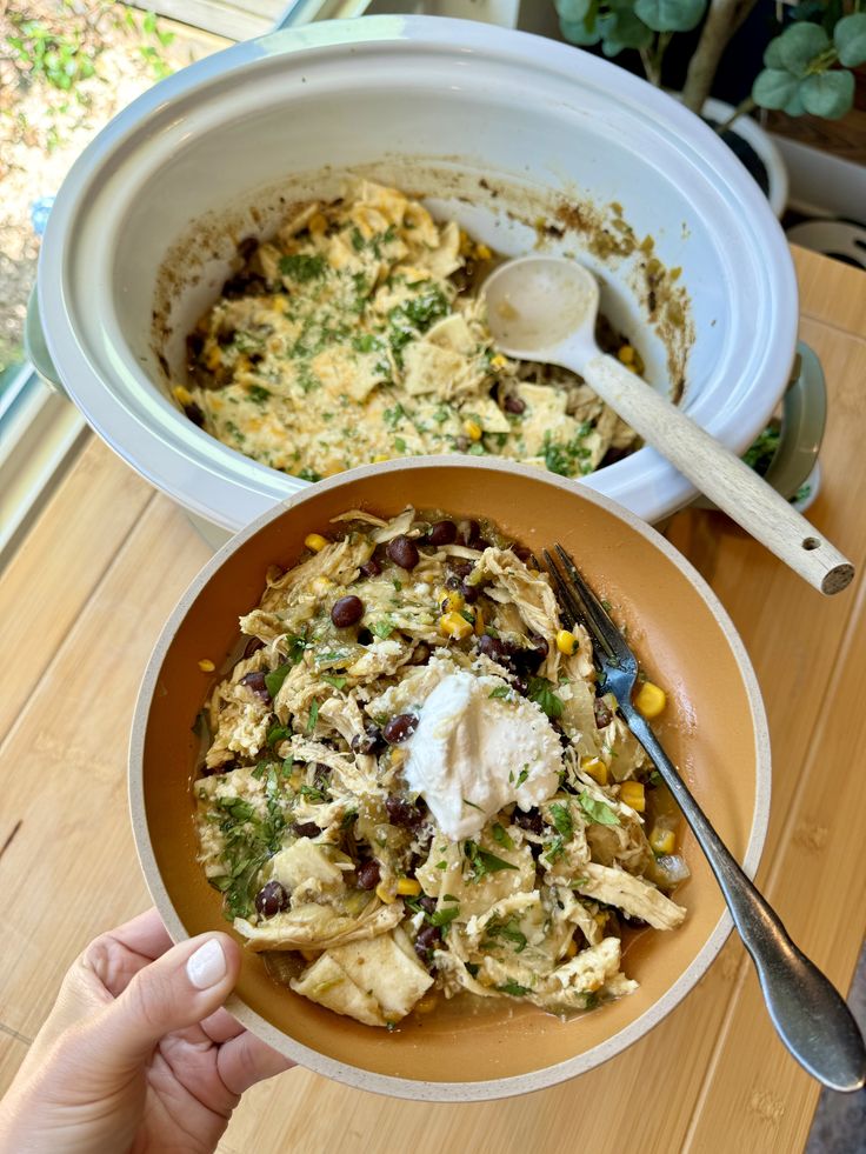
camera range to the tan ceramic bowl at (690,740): 0.402 metres
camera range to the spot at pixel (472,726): 0.378 metres
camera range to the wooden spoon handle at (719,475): 0.439 metres
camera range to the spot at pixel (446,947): 0.385 metres
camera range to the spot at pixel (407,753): 0.386 metres
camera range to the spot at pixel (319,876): 0.386 metres
